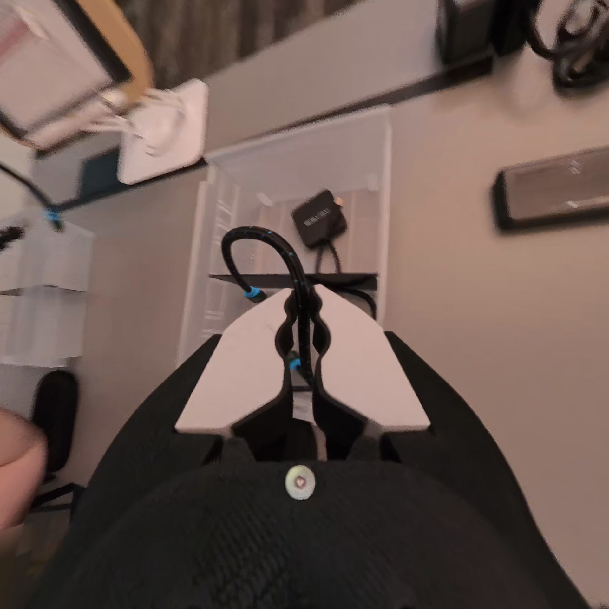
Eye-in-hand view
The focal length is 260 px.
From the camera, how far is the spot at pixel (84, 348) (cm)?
Maybe 52.2 cm.
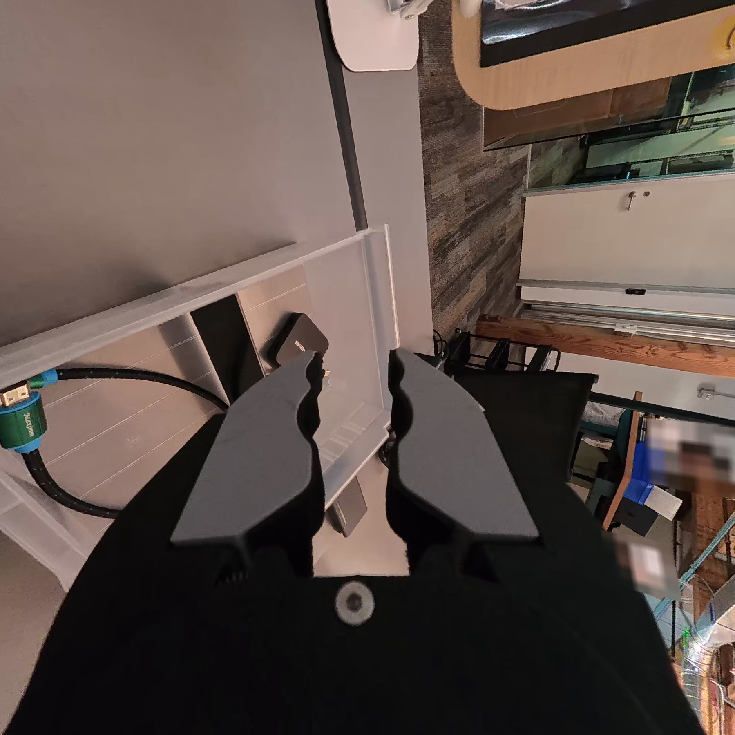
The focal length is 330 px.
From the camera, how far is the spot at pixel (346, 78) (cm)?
Maybe 34.1 cm.
